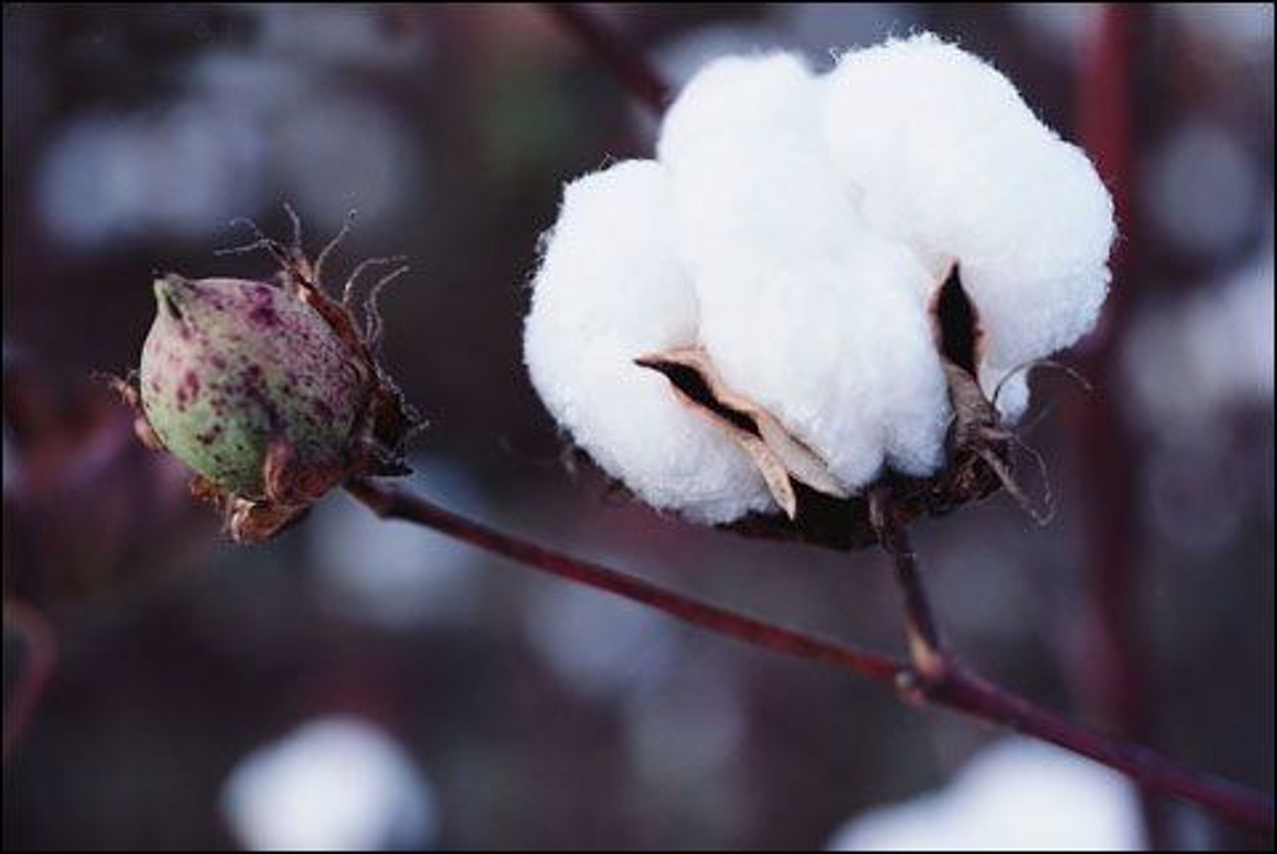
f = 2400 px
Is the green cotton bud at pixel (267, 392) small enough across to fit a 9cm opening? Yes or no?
Yes.
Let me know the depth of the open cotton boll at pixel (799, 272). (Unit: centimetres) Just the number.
32.8
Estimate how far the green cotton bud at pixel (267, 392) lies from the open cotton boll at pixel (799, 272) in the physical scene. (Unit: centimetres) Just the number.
7.6
